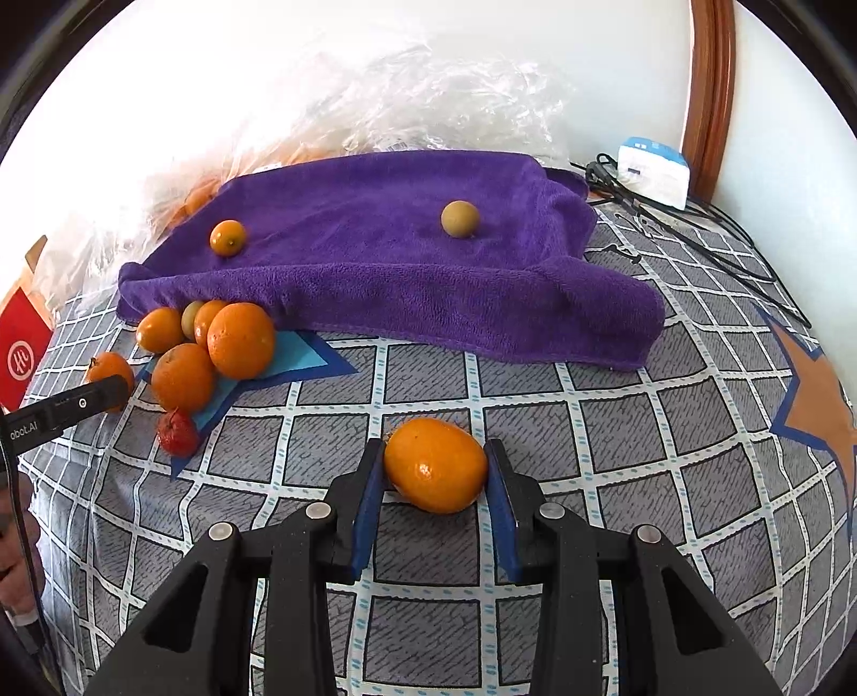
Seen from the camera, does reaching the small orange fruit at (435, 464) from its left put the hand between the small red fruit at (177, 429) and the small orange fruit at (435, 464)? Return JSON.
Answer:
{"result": "yes"}
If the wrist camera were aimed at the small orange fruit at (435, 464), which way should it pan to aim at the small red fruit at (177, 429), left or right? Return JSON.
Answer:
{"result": "left"}
